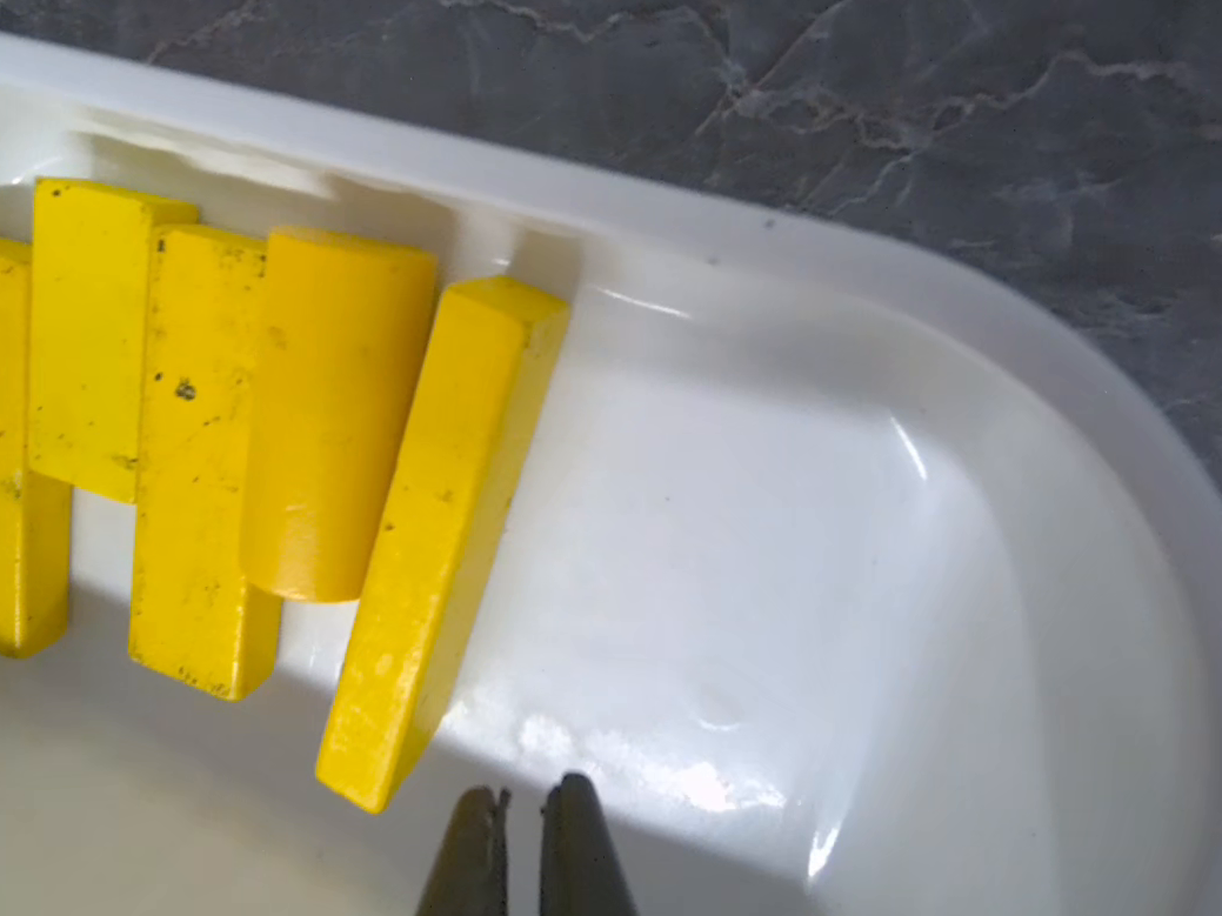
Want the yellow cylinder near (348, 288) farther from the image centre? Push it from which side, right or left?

Right.

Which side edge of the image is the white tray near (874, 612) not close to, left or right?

Left.

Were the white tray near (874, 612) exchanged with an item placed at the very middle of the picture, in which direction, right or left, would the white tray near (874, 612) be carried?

Left.

